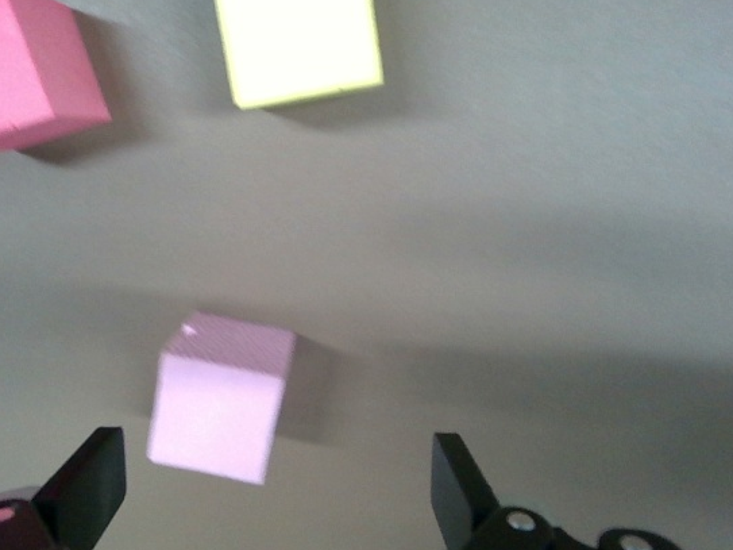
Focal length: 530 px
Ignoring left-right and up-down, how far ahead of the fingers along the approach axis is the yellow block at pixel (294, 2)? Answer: About 2.1 in, forward only.
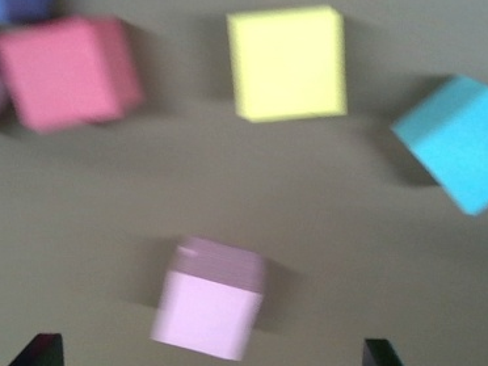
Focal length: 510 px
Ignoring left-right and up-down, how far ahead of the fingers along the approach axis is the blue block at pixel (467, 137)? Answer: About 5.8 in, forward only.
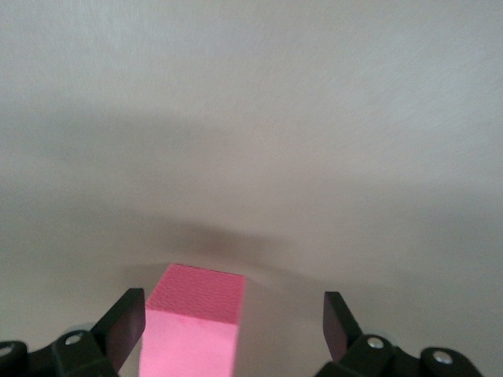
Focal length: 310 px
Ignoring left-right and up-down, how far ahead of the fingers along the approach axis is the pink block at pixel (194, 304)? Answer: About 1.5 in, forward only.
